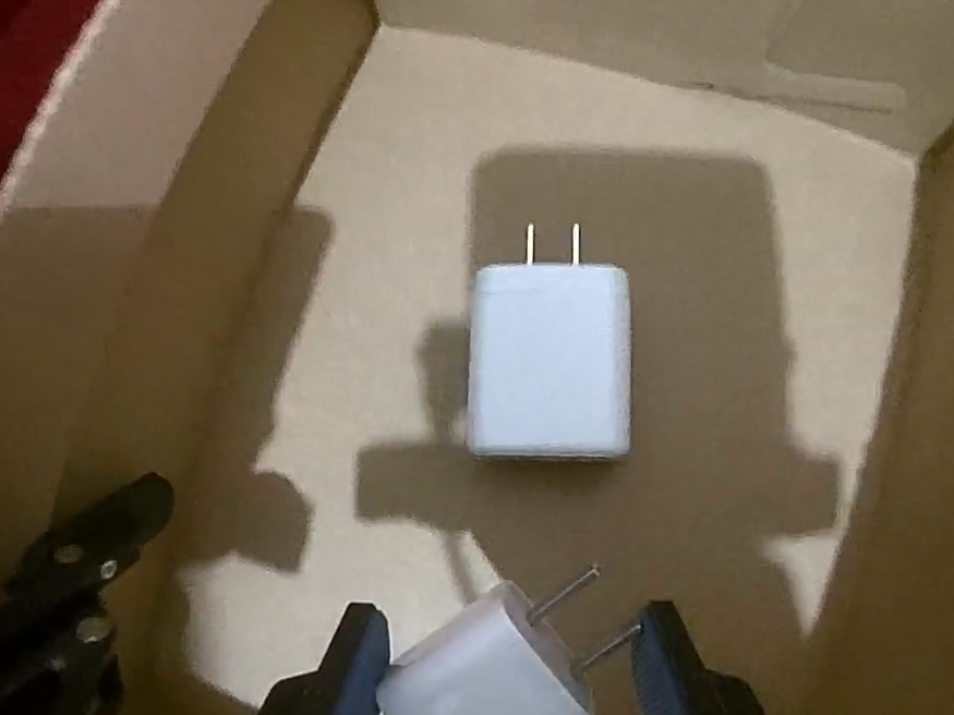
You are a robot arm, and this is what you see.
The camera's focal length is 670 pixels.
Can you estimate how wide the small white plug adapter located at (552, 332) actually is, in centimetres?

4.1 cm

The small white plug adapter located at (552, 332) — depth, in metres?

0.169 m

